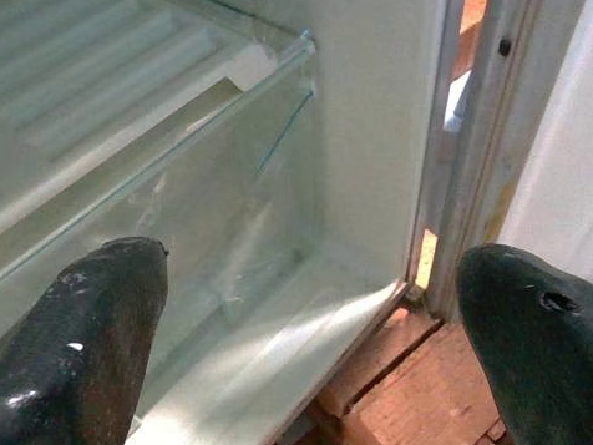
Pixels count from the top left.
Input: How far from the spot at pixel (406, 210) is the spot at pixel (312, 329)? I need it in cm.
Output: The distance from the spot at pixel (312, 329) to the spot at pixel (406, 210) is 14.2cm.
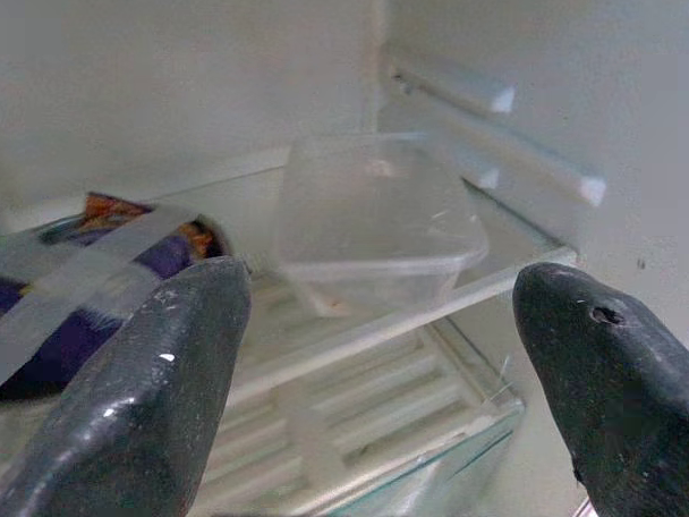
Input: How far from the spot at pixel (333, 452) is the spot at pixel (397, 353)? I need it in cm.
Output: The distance from the spot at pixel (397, 353) to the spot at pixel (333, 452) is 12.1cm.
